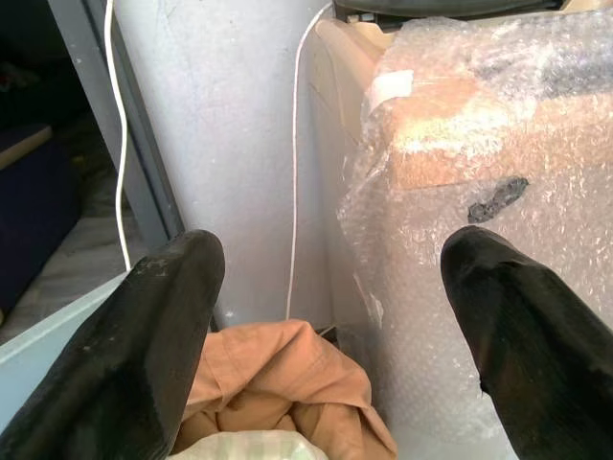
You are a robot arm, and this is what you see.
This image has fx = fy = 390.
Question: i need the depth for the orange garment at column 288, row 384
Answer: 35.3 cm or so.

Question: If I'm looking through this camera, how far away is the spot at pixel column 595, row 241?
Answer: That's 32.9 cm.

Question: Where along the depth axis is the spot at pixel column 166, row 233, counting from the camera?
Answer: It's about 86.1 cm away.

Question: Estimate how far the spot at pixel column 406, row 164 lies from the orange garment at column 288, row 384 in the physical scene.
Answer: About 22.1 cm, straight-line.

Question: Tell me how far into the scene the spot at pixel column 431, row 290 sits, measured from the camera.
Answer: Somewhere near 34.2 cm.

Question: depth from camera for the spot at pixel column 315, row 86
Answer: Looks like 72.2 cm.

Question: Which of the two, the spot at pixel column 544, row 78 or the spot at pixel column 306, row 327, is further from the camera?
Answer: It's the spot at pixel column 306, row 327.

